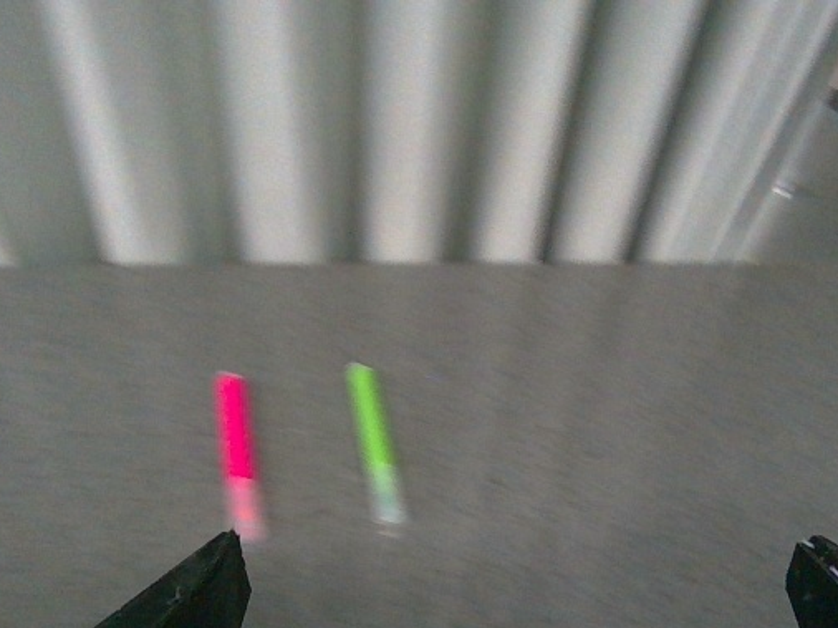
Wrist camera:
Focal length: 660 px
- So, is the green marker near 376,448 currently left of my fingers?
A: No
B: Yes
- B
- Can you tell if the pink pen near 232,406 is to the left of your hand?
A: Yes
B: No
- A
